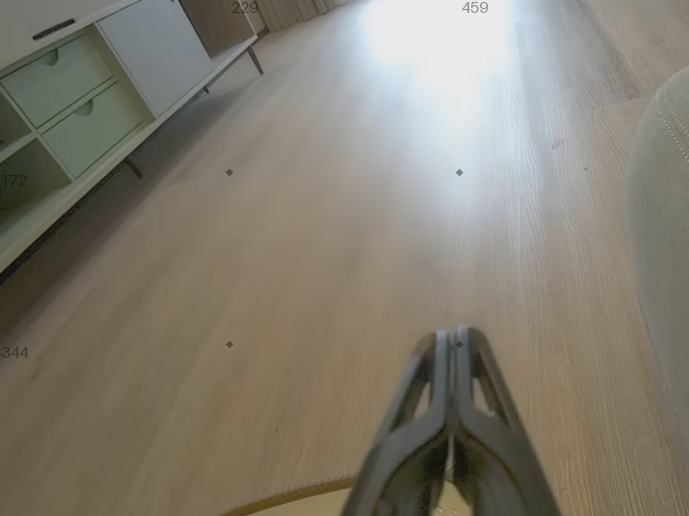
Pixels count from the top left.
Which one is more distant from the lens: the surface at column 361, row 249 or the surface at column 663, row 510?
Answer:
The surface at column 361, row 249 is further away.
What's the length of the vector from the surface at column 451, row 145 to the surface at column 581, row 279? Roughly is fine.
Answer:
Around 604 mm, point to point.
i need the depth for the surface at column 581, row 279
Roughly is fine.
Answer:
The depth is 752 mm.
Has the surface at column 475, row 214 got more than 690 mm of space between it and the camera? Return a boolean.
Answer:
True
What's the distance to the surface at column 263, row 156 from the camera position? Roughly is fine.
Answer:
Close to 1753 mm.
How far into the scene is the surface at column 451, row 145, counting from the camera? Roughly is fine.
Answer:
About 1269 mm from the camera.
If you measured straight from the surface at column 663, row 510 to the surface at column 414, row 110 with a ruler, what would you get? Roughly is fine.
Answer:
Around 1260 mm, point to point.
